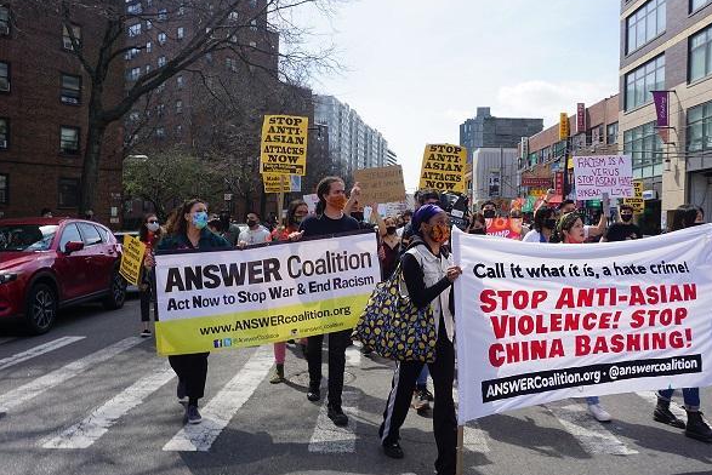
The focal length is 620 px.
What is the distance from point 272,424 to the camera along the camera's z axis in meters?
5.00

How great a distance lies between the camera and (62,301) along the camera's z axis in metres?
9.69

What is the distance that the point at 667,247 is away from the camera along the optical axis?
4.47 meters

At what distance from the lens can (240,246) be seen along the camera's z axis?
534 cm

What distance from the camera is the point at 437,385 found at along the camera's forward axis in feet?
12.8

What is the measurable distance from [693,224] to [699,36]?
27.1m

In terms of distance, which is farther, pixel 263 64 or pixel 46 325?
pixel 263 64

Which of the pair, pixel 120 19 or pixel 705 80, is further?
pixel 705 80

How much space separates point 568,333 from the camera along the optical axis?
409cm

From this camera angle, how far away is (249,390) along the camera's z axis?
238 inches

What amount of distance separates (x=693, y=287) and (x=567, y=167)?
4567cm

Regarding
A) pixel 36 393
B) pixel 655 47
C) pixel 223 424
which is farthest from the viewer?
pixel 655 47

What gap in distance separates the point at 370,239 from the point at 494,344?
75.9 inches

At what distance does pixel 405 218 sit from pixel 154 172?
30.7 metres

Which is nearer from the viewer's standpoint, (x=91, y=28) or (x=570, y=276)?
(x=570, y=276)

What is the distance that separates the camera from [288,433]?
4.79 metres

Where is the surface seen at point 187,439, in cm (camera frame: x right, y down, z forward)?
(-125, 150, 463)

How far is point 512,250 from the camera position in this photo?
4002 millimetres

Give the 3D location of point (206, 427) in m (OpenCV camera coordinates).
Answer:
(-1.17, 1.50, 4.92)

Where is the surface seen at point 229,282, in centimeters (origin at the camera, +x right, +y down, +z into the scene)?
(-106, 38, 524)

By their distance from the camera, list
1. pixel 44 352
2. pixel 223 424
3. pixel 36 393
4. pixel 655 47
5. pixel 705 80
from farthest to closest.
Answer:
pixel 655 47 > pixel 705 80 > pixel 44 352 > pixel 36 393 > pixel 223 424

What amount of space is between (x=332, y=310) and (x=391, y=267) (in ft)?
4.84

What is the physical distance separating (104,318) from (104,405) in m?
5.60
